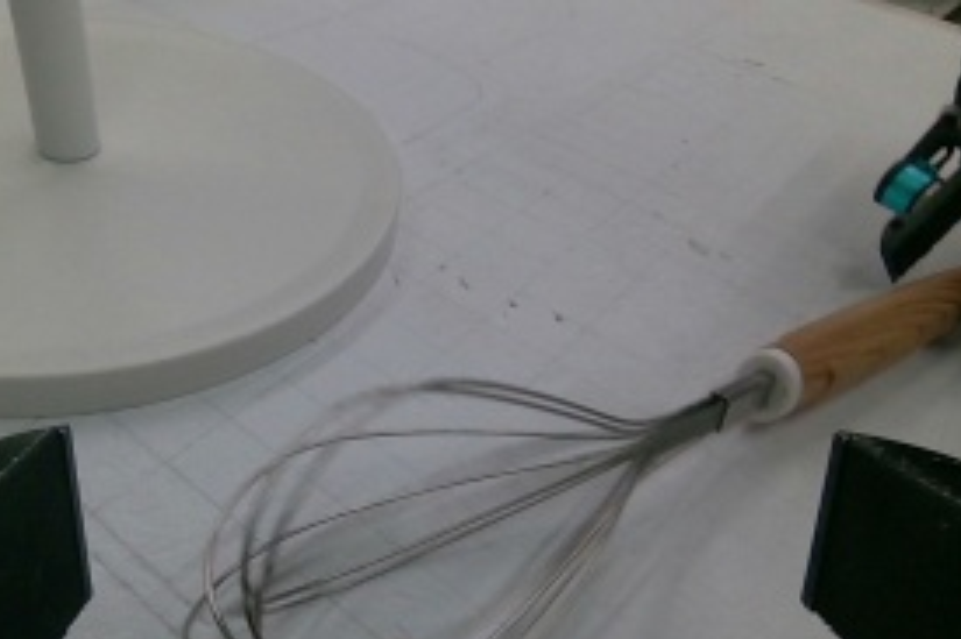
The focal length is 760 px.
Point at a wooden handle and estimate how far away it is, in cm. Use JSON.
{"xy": [868, 336], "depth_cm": 21.2}
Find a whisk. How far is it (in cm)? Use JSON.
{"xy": [445, 459], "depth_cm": 18.2}
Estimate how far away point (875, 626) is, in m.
0.08
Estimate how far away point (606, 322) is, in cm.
22.8
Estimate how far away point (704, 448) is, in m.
0.20
